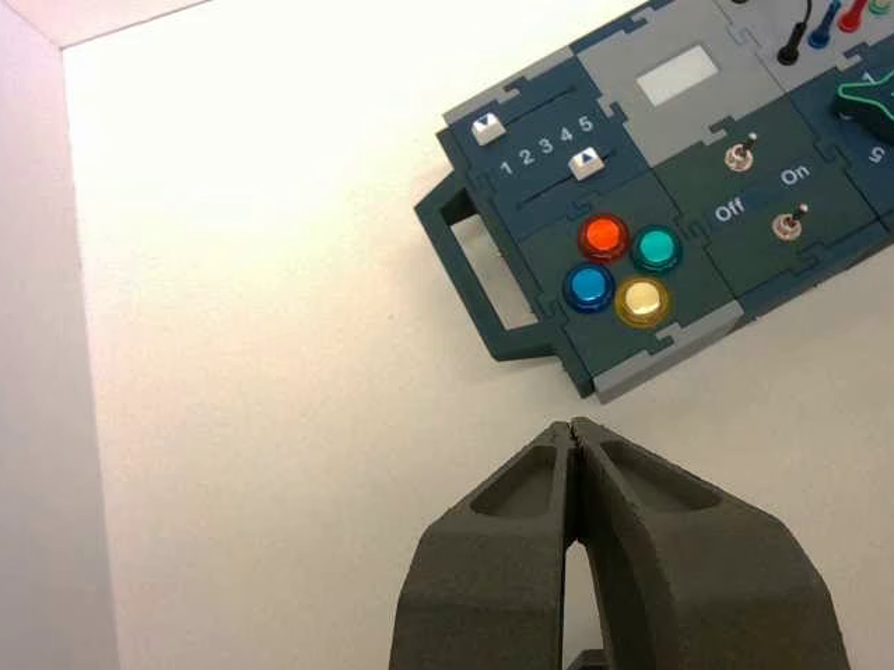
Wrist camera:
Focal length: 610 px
1. From the camera, how far is the red button at pixel (603, 238)?
It's roughly 36.8 centimeters from the lens.
2. open gripper how much for the red button at pixel (603, 238)?
The red button at pixel (603, 238): about 3.0 centimeters.
3. Depth to the green button at pixel (658, 249), please.
About 36.2 centimeters.
